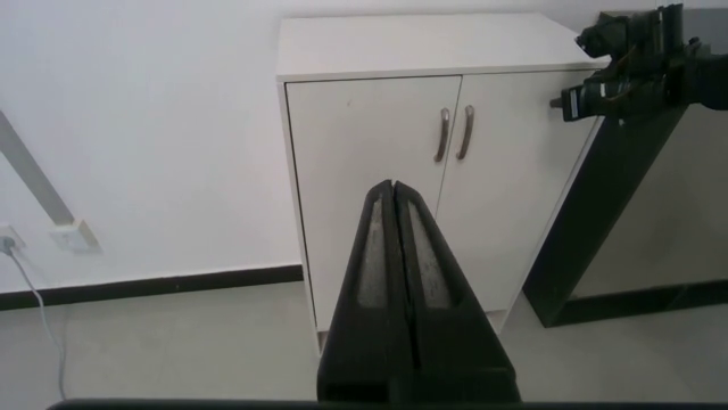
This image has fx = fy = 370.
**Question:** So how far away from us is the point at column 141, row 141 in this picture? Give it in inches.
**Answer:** 28.6

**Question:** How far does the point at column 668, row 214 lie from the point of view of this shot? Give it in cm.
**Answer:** 73.4

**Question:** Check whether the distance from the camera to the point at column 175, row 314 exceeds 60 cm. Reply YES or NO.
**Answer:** YES

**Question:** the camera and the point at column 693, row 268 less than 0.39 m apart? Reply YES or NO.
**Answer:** NO

